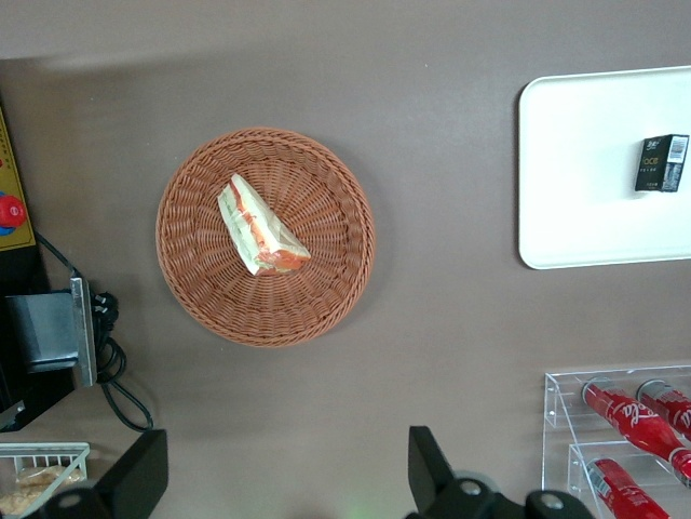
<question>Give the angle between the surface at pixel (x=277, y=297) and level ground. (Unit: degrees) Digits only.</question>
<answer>11</answer>
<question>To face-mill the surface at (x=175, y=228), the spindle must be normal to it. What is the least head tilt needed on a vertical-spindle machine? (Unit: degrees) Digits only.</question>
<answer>58</answer>
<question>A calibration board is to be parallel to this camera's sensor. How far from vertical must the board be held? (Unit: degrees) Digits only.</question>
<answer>80</answer>
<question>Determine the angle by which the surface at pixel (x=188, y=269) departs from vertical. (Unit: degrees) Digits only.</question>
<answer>34</answer>
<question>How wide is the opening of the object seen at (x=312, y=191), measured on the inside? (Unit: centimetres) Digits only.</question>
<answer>27</answer>
